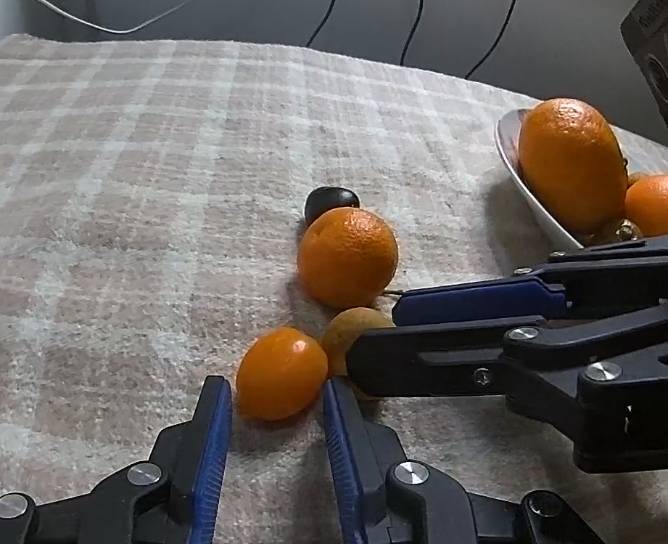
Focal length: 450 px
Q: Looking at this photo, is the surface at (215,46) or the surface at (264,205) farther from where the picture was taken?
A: surface at (215,46)
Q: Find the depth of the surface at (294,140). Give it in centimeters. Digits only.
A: 23.6
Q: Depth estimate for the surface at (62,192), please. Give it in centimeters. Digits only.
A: 17.1
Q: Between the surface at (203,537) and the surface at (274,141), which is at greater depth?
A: surface at (274,141)
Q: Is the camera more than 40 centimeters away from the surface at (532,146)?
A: nope
